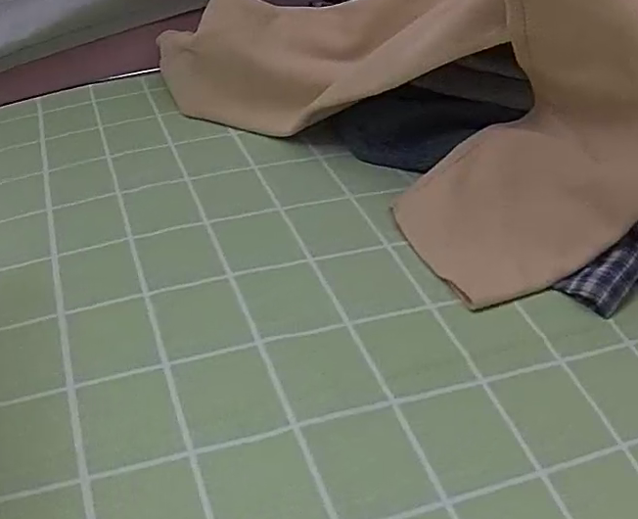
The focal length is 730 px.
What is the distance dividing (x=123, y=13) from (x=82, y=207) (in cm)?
20.4

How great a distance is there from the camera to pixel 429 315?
303 mm

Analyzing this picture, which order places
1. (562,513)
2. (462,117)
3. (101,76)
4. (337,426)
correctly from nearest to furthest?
1. (562,513)
2. (337,426)
3. (462,117)
4. (101,76)

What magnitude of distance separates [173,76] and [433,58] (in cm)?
19.5

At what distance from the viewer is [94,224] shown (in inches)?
14.10

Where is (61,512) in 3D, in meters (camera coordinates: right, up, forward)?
(-0.085, -0.082, 0.219)

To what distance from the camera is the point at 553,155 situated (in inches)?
13.18

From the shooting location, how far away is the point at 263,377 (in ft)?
0.891

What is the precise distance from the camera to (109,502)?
0.224 metres

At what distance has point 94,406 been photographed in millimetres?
258

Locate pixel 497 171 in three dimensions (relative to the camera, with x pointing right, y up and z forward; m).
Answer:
(0.086, 0.044, 0.347)

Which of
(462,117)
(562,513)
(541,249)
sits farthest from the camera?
(462,117)

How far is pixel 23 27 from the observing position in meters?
0.477

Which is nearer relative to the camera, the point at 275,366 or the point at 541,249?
the point at 275,366

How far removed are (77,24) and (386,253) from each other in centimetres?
30.5

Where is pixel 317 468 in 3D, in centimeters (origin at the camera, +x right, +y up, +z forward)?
(0.0, -7.0, 23.8)

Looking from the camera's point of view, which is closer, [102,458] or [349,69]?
[102,458]

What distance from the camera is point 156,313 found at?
301mm

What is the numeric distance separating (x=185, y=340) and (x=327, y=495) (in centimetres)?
9.3

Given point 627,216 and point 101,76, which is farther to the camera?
point 101,76

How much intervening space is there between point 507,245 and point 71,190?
231 millimetres

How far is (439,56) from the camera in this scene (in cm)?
35.0

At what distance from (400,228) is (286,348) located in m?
0.097
